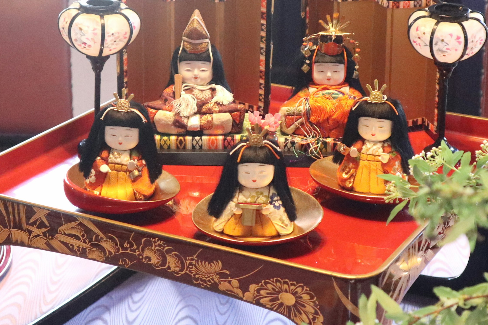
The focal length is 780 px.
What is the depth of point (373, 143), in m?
0.924
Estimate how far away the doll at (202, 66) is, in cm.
113.0
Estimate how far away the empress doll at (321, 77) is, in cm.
113.6
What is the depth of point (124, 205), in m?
0.867
